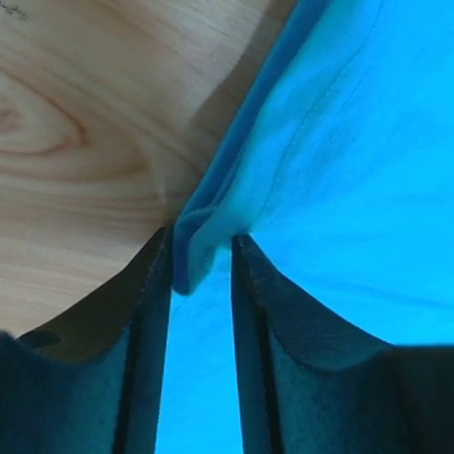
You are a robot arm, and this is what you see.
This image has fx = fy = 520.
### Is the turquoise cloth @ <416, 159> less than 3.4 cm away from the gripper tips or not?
no

